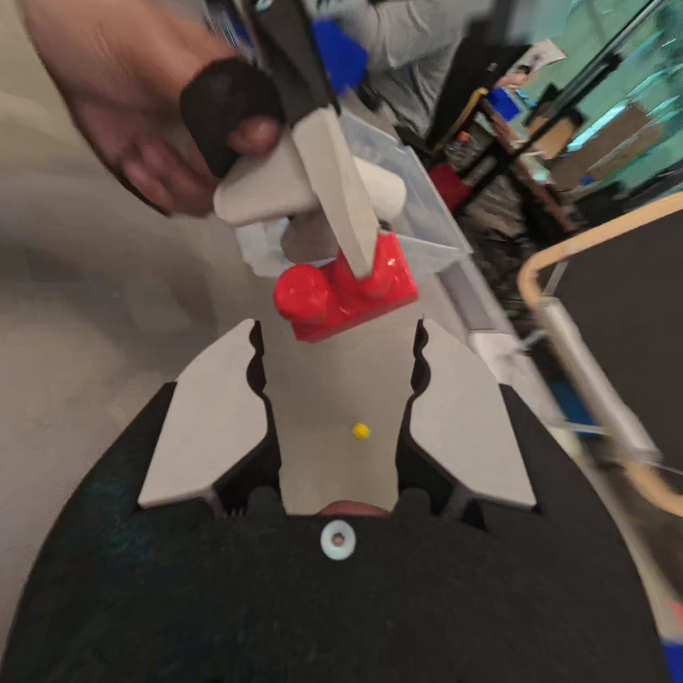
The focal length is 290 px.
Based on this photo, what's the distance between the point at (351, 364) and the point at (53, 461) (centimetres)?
24.3 cm.
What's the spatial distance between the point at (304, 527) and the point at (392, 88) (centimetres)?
133.5 cm.
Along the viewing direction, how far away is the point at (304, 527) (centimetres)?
5.1 cm.
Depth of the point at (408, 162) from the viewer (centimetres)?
45.8 cm.
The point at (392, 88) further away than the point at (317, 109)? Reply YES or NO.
YES.
